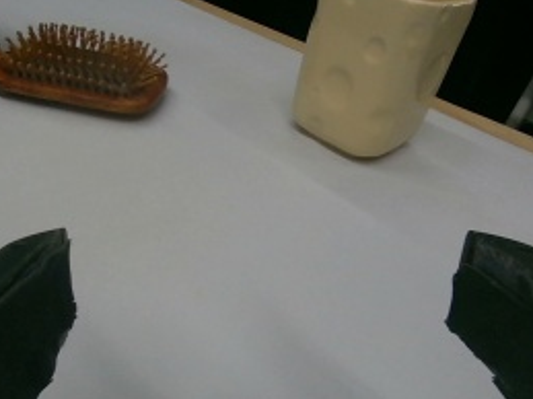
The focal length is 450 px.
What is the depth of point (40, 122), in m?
0.312
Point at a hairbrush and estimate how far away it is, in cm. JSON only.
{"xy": [73, 68], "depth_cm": 32.8}
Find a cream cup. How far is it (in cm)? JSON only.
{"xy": [377, 64], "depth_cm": 28.0}
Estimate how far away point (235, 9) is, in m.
1.546
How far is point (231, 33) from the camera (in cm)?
53.1
